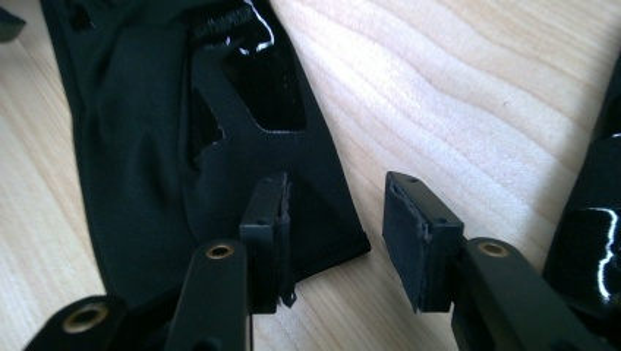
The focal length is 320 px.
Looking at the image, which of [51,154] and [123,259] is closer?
[123,259]

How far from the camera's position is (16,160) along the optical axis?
14.6 centimetres

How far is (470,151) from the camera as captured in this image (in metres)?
0.112

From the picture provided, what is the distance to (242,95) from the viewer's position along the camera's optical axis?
0.375ft

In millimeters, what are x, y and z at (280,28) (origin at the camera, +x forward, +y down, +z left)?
(124, -57, 11)

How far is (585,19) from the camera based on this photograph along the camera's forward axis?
115mm

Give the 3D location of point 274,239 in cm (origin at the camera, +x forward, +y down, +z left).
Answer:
(7.0, 1.4, 0.8)

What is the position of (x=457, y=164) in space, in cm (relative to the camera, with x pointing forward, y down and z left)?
(11.2, -0.4, -5.2)

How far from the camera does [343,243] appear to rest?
10.6cm

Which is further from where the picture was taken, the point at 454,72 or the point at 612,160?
the point at 454,72

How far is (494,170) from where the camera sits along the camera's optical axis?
0.359 ft

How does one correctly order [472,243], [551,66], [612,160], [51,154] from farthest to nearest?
[51,154] > [551,66] > [612,160] > [472,243]

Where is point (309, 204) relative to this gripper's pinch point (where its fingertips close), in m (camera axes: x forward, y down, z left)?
(-0.014, 0.002, 0.009)

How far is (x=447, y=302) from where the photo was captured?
7.2cm

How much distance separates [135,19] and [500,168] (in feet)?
0.505

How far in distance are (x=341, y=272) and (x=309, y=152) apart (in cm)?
4.4

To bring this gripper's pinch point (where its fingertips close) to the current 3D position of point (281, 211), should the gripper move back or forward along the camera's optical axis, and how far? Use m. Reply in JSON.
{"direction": "back", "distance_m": 0.033}

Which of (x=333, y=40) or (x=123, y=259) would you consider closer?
(x=123, y=259)

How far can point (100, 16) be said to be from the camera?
0.145 meters

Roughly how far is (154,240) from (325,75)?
88 millimetres

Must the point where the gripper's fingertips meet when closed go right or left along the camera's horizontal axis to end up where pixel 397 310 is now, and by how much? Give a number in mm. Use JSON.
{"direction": "right", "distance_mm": 20}

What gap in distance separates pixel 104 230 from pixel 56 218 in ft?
0.135

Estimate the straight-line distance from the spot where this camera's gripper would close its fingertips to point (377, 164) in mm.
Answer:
19

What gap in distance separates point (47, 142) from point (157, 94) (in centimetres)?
7.0

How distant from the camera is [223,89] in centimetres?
11.7

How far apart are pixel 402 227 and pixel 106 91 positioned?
0.404 ft

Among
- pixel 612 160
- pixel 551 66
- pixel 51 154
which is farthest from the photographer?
pixel 51 154
